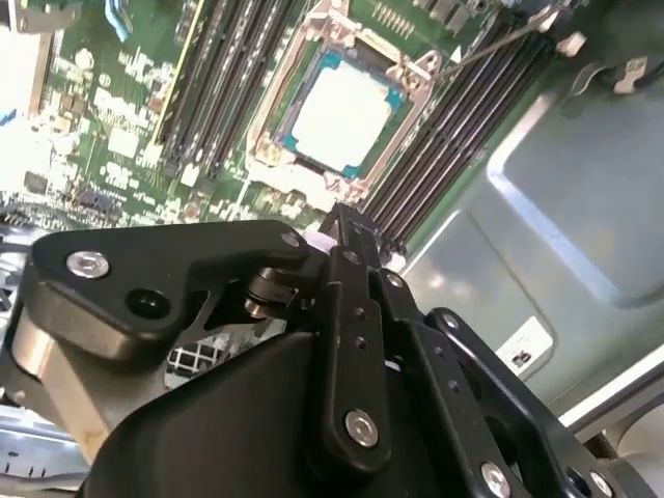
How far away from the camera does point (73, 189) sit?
0.23m

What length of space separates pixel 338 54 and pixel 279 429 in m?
0.18

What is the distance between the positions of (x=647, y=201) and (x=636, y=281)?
3.2 centimetres

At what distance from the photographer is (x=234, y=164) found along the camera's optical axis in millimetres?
231

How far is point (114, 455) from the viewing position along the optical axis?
0.168ft

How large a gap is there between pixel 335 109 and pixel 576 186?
0.12m

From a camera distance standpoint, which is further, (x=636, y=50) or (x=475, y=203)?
(x=475, y=203)

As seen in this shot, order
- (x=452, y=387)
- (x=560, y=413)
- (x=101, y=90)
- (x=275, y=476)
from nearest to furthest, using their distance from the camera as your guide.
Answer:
1. (x=275, y=476)
2. (x=452, y=387)
3. (x=560, y=413)
4. (x=101, y=90)

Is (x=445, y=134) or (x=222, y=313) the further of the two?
(x=445, y=134)

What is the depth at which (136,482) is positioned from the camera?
0.05 meters

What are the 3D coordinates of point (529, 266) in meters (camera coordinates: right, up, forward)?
(0.092, -0.008, 0.189)

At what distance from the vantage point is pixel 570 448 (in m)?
0.09

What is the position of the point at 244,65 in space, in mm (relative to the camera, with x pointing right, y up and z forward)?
(-43, 90, 200)

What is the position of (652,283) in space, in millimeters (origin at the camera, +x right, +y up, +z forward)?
(112, -12, 142)

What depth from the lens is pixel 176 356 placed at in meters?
0.30

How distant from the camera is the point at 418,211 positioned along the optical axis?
257 millimetres

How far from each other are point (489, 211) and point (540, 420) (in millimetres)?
153

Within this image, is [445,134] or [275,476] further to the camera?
[445,134]

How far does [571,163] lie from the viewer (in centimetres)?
19.4

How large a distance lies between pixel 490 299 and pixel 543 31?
13.1cm

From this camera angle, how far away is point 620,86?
181 mm

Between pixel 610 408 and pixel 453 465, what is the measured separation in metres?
0.10

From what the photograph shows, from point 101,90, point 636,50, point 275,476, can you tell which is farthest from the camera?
point 101,90
